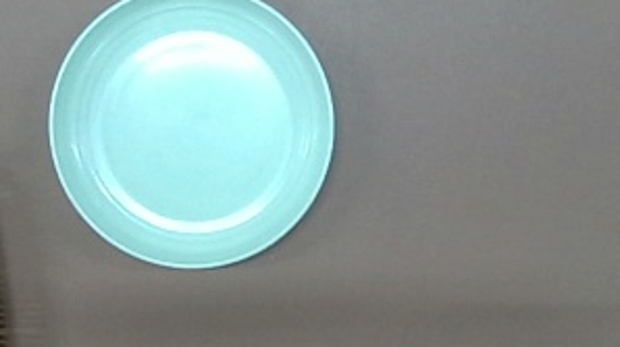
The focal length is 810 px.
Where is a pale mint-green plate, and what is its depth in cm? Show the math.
Position in the image: (194, 125)
Opposite edges: (48, 126), (333, 126)
Apparent span = 333 - 48 = 285 px
Real span ≈ 19.8 cm
Distance = focal length · real span / apparent span = 810 · 19.8 / 285 = 56.3 cm
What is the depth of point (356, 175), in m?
0.577
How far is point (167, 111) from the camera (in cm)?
57.4
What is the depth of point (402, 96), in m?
0.570
